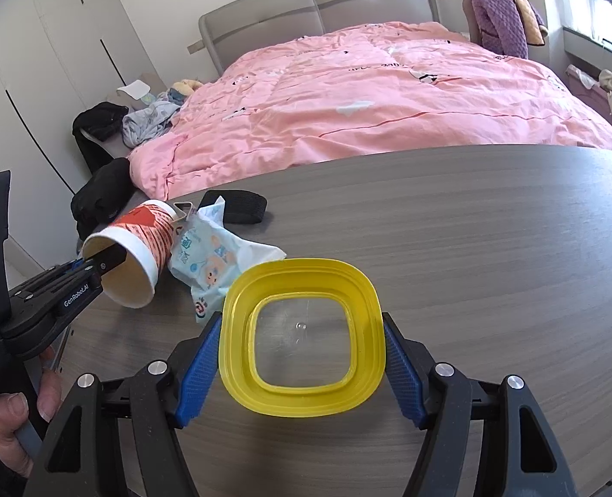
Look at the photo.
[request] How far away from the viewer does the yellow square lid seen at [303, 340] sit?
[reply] Roughly 145 millimeters.
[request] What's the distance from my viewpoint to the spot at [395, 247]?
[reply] I'd say 167 millimeters.
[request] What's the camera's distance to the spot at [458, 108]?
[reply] The depth is 399 millimeters.
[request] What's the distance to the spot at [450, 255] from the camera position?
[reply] 150 millimeters, roughly.
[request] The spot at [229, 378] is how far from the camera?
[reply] Estimated at 100 millimeters.
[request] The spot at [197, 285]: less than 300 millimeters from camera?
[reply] yes
